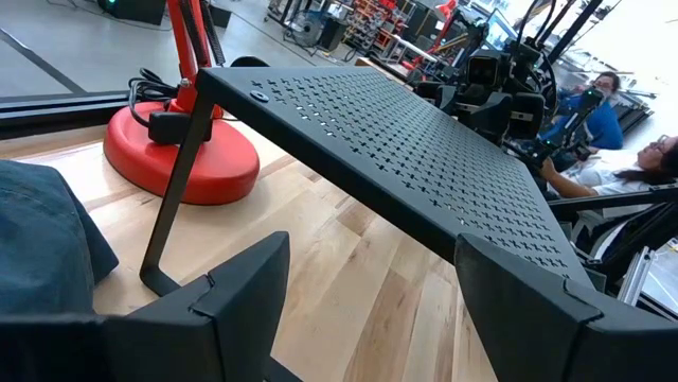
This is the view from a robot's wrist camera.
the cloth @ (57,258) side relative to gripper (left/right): left
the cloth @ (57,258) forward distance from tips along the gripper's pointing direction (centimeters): 5.4
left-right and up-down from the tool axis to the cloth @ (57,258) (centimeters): left 15.5 and down 3.5
